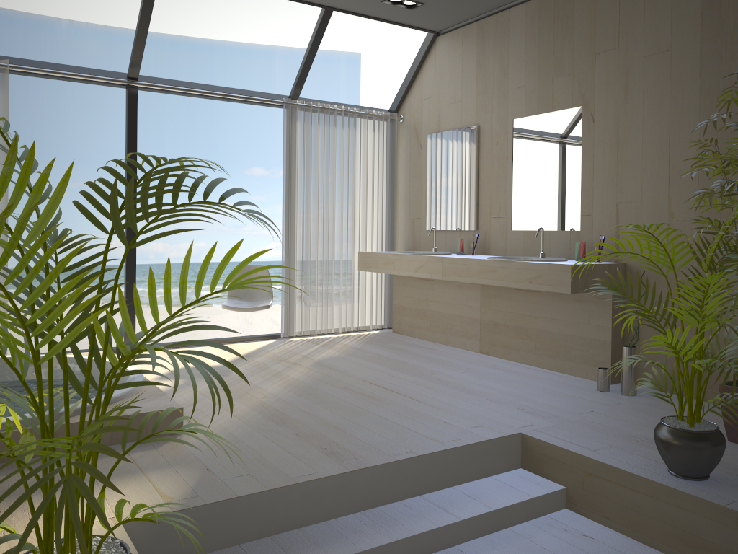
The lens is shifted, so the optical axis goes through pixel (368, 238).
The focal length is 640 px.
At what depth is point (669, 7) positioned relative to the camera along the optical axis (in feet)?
12.8

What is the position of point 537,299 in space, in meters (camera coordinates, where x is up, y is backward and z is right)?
(-0.43, -4.58, 1.21)

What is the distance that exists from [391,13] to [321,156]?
136cm

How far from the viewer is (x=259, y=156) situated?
15738 mm

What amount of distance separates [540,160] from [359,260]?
1914mm

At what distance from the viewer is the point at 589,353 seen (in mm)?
4200

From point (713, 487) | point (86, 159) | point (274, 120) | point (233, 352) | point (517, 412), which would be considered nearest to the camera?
point (233, 352)

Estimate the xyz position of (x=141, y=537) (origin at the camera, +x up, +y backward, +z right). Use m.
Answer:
(-0.98, -2.10, -0.75)

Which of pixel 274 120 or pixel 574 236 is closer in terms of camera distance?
pixel 574 236

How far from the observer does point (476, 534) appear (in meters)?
2.55

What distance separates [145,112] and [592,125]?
12.6 meters

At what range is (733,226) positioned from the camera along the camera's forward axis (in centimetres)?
323

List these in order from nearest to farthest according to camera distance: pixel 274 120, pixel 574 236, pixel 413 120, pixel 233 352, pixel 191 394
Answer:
pixel 233 352
pixel 191 394
pixel 574 236
pixel 413 120
pixel 274 120

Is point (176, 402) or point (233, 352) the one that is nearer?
point (233, 352)

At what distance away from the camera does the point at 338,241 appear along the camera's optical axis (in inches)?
230

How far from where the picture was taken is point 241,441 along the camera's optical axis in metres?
2.89

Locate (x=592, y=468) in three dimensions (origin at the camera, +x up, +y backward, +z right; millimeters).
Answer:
(-982, -2729, 954)

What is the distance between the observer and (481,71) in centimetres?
526

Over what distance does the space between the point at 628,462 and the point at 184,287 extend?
7.06ft

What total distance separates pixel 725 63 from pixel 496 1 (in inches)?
74.7

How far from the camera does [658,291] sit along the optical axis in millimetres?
3938

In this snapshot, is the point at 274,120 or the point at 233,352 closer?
the point at 233,352

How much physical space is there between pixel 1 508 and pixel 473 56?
454 centimetres
